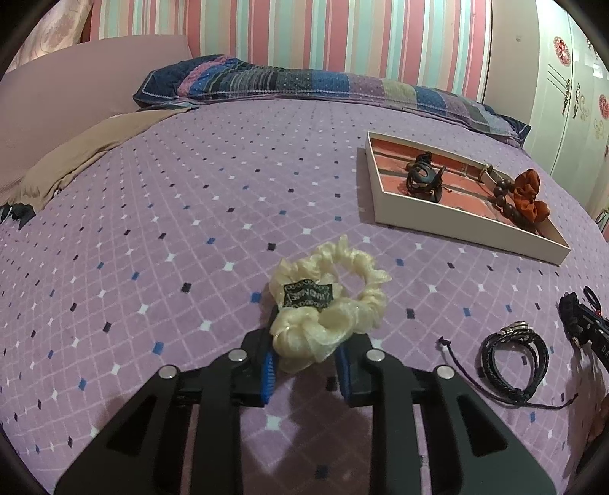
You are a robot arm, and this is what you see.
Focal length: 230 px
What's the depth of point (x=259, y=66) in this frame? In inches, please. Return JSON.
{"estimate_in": 45}
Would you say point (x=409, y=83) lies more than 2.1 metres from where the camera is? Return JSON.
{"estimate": false}
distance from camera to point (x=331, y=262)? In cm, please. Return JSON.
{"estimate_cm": 12}
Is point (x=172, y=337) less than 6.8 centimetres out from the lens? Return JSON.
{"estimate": false}
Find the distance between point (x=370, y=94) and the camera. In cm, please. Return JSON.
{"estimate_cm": 86}
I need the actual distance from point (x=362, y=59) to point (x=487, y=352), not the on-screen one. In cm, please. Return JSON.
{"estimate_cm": 178}
